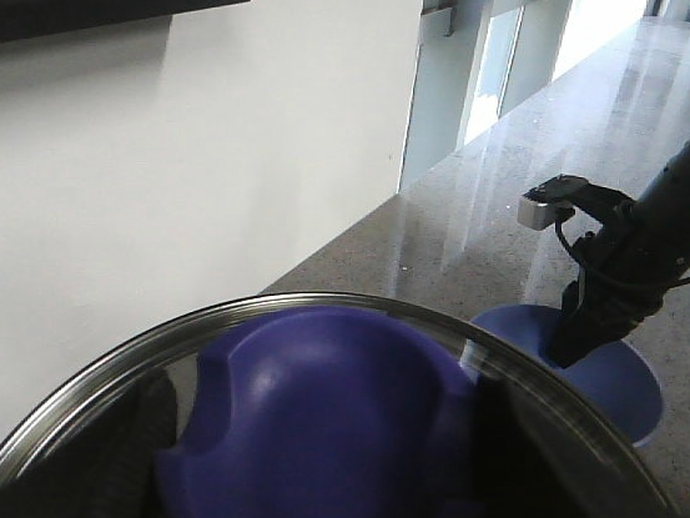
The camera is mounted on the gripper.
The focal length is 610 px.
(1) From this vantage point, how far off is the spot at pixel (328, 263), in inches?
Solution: around 26.5 inches
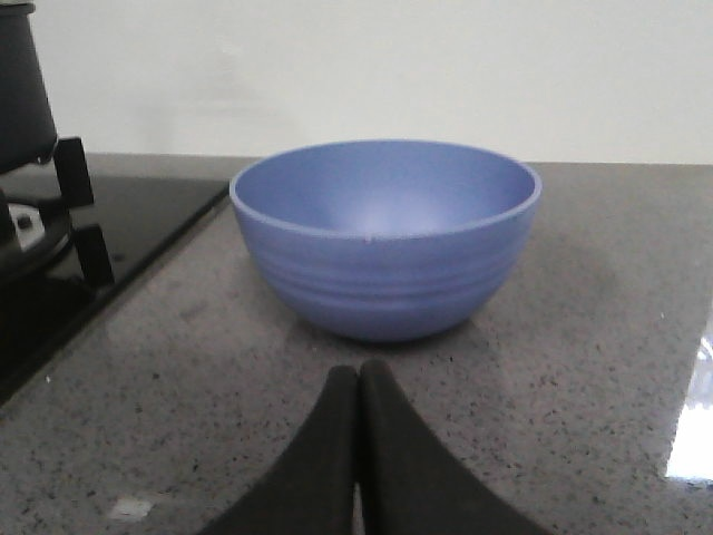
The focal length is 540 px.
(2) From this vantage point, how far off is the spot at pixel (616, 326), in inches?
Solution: around 11.0 inches
